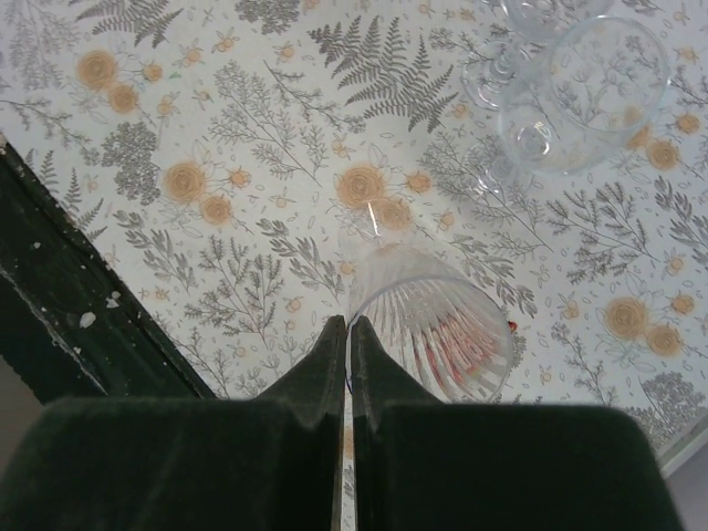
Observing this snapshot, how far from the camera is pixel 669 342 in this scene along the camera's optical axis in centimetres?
40.5

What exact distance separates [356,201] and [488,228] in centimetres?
12.8

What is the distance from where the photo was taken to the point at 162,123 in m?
0.43

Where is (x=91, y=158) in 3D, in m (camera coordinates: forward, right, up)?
(0.426, -0.260, 0.110)

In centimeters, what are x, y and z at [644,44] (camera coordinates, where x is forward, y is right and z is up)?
(41.5, 28.0, 21.8)

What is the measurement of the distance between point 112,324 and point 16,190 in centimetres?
16.9

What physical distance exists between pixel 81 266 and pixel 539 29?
50.6cm

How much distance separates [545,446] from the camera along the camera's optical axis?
0.03m

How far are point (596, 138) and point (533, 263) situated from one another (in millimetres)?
135

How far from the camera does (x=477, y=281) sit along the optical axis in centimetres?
41.1

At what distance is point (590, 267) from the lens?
409 millimetres

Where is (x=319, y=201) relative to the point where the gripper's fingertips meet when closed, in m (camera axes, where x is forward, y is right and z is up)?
(0.269, -0.032, 0.085)

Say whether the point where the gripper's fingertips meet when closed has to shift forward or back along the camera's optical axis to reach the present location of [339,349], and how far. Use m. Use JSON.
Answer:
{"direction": "back", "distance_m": 0.039}

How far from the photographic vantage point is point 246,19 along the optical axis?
1.402 feet

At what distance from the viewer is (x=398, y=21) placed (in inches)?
16.66

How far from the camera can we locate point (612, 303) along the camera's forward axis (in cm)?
40.7

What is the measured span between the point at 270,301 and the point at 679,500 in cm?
40.5

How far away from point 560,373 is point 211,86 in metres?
0.43

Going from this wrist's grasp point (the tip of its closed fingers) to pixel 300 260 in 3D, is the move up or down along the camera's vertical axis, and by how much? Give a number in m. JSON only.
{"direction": "up", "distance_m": 0.029}

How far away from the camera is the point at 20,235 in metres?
0.43

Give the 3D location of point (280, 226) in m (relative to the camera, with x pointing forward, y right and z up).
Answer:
(0.418, -0.071, 0.042)

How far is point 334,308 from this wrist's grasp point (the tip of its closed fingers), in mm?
266
